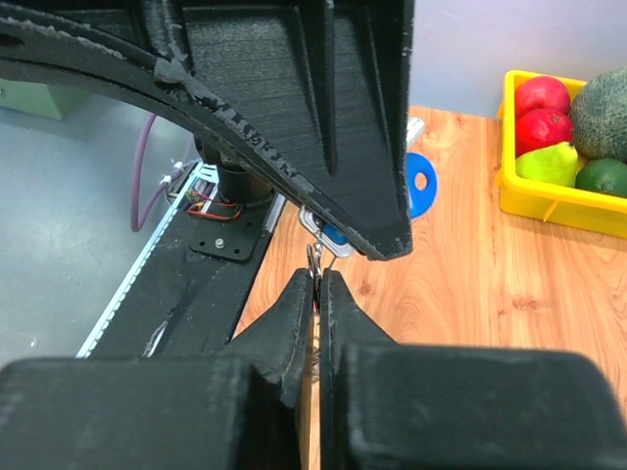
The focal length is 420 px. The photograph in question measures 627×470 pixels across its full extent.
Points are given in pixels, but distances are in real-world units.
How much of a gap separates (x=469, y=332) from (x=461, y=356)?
415 millimetres

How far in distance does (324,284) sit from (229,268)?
340 mm

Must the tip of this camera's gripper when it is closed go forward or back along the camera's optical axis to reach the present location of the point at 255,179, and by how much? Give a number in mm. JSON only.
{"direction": "forward", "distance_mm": 323}

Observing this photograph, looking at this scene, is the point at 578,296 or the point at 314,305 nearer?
the point at 314,305

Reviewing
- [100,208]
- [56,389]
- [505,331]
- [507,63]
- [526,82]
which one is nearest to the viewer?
[56,389]

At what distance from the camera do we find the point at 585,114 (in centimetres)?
52.1

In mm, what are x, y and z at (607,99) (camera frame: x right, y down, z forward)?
(357, -165, 501)

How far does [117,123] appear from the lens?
1.981 ft

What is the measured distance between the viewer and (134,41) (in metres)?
0.09

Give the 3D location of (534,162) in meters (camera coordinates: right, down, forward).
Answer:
(0.253, -0.084, 0.476)

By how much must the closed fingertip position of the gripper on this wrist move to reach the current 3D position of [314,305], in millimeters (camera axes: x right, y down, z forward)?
(5, 3, -30)

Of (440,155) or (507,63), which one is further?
(507,63)

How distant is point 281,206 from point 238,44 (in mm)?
415

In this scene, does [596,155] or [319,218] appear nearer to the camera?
[319,218]

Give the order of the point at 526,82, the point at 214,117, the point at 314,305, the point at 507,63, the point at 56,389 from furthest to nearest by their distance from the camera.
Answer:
1. the point at 507,63
2. the point at 526,82
3. the point at 314,305
4. the point at 214,117
5. the point at 56,389

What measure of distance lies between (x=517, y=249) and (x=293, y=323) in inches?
17.79

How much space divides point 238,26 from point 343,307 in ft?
0.24

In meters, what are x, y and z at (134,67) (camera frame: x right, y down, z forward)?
(-0.036, -0.034, 0.085)

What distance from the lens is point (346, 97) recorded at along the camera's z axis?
115 mm

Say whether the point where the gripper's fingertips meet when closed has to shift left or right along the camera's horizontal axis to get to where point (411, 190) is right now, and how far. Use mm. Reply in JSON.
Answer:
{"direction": "right", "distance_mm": 37}

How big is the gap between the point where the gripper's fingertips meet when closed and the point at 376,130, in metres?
0.06

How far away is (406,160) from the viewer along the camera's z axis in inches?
4.80

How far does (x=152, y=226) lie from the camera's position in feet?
1.60

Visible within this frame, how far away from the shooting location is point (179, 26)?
8.9 cm

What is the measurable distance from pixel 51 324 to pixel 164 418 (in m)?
0.46

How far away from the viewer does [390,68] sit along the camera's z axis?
0.375 feet

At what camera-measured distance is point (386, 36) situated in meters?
0.11
